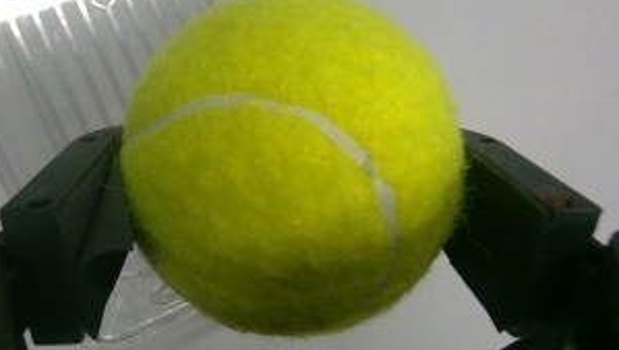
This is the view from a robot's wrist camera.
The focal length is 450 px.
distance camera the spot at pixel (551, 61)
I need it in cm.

27.5

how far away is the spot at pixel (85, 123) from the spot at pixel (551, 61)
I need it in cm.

25.6

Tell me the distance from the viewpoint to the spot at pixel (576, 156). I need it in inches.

11.1

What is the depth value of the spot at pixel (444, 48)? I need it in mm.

252

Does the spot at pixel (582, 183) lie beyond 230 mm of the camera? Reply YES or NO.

YES.

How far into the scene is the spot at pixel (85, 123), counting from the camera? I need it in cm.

19.6

